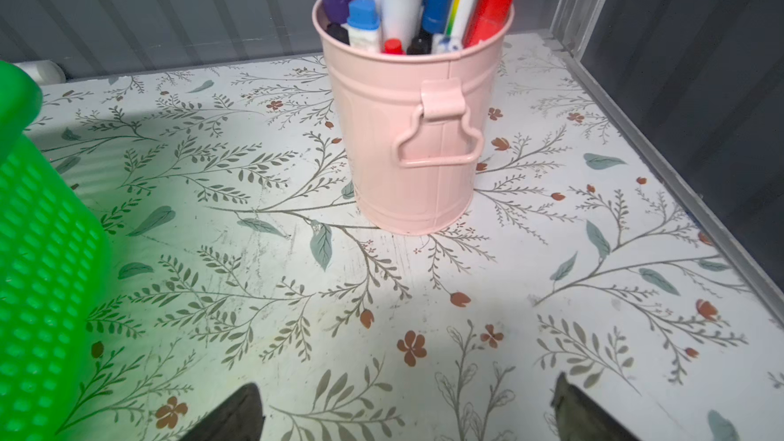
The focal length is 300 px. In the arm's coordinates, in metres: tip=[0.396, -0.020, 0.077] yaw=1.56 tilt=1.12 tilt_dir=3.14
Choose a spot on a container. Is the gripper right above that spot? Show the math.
Container: pixel (411, 105)
Where the gripper would land: (413, 429)
Offset right in the image: about -0.002 m
Offset up in the image: about 0.113 m
Image right, in the arm's axes = (cos(yaw), sin(yaw)) = (cos(1.56), sin(1.56)) = (0.011, 1.000)
Image up, in the arm's axes = (-sin(yaw), cos(yaw)) = (-1.000, 0.011)
Move = offset right * image right + offset up * image up = -0.002 * (0.011, 1.000) + 0.113 * (-1.000, 0.011) = (-0.113, -0.001) m
Goal = tip + move = (0.396, -0.020) + (-0.113, -0.001) = (0.283, -0.021) m
Distance to move = sqrt((-0.113)^2 + (-0.001)^2) = 0.113 m
Lined up (within 0.02 m)? 0.113 >= 0.02, so no
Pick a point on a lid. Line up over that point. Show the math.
Lid: pixel (364, 20)
Where the gripper would land: (413, 429)
Offset right in the image: about -0.021 m
Offset up in the image: about 0.122 m
Image right, in the arm's axes = (cos(yaw), sin(yaw)) = (cos(1.56), sin(1.56)) = (0.011, 1.000)
Image up, in the arm's axes = (-sin(yaw), cos(yaw)) = (-1.000, 0.011)
Move = offset right * image right + offset up * image up = -0.021 * (0.011, 1.000) + 0.122 * (-1.000, 0.011) = (-0.122, -0.020) m
Goal = tip + move = (0.396, -0.020) + (-0.122, -0.020) = (0.274, -0.040) m
Distance to move = sqrt((-0.122)^2 + (-0.020)^2) = 0.124 m
Lined up already (within 0.02 m)? 0.124 >= 0.02, so no
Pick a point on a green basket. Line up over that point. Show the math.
Green basket: pixel (57, 284)
Where the gripper would land: (413, 429)
Offset right in the image: about -0.203 m
Offset up in the image: about 0.060 m
Image right, in the arm's axes = (cos(yaw), sin(yaw)) = (cos(1.56), sin(1.56)) = (0.011, 1.000)
Image up, in the arm's axes = (-sin(yaw), cos(yaw)) = (-1.000, 0.011)
Move = offset right * image right + offset up * image up = -0.203 * (0.011, 1.000) + 0.060 * (-1.000, 0.011) = (-0.062, -0.202) m
Goal = tip + move = (0.396, -0.020) + (-0.062, -0.202) = (0.334, -0.222) m
Distance to move = sqrt((-0.062)^2 + (-0.202)^2) = 0.211 m
Lined up already (within 0.02 m)? 0.211 >= 0.02, so no
